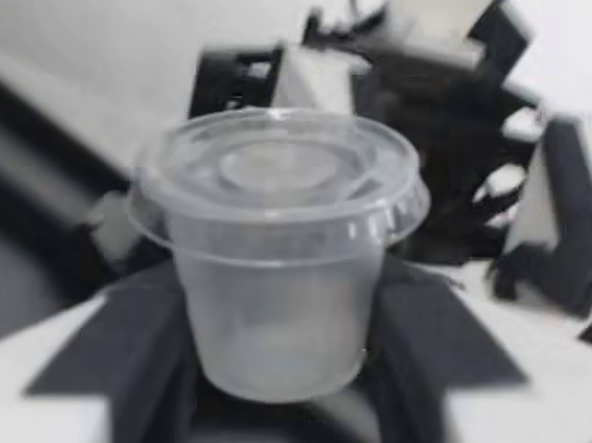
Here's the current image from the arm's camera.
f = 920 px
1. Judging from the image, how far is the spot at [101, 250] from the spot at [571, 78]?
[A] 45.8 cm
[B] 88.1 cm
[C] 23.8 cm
A
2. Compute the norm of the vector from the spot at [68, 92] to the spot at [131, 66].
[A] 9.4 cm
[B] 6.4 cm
B
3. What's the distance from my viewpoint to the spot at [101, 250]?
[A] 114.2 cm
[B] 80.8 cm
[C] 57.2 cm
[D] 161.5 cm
C
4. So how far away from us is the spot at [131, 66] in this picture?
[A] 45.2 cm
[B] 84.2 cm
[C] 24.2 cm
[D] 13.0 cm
B
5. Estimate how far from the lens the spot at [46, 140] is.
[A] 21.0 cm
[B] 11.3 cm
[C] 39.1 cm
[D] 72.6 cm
D
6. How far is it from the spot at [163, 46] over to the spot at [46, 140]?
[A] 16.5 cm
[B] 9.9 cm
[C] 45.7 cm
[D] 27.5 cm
A
